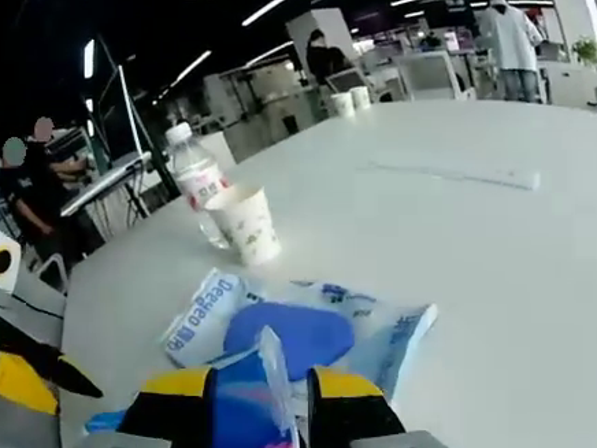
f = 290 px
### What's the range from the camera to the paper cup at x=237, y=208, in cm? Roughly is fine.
29

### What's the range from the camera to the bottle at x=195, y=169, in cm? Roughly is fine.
35

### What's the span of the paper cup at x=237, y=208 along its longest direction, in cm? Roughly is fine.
10

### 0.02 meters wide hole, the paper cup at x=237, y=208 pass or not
No

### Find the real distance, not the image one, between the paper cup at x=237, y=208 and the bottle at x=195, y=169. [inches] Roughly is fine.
4

